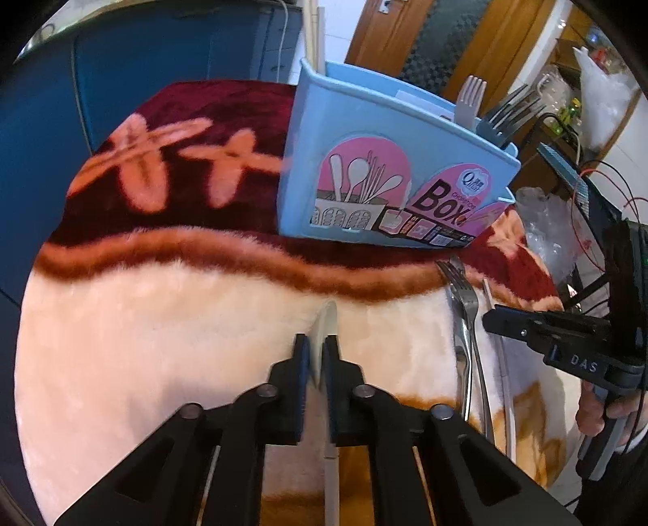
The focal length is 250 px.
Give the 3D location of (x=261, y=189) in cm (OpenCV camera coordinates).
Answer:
(-4.3, -6.6, 17.8)

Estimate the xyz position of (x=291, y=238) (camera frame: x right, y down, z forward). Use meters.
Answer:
(-0.018, -0.025, 0.163)

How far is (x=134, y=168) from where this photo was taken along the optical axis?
0.518ft

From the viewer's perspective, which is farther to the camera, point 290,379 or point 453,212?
point 453,212

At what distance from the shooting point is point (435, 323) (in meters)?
0.155

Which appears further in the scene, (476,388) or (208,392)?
(476,388)

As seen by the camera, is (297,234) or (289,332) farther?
(297,234)

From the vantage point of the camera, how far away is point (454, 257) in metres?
0.197

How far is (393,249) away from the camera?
181 millimetres

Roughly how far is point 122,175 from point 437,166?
0.776 feet

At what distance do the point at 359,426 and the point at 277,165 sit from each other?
0.197 meters

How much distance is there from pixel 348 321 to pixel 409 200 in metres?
0.082

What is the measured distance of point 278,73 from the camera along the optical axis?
0.985m

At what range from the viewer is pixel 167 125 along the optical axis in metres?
0.197

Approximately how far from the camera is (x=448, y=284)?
0.175m

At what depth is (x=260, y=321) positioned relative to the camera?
0.127m

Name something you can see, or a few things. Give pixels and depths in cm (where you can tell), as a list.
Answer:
- light blue utensil box (389, 170): 12.0 cm
- beige spoon (324, 336): 12.0 cm
- wooden door (425, 41)
- blanket (162, 324): 11.2 cm

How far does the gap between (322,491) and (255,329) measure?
0.308 feet
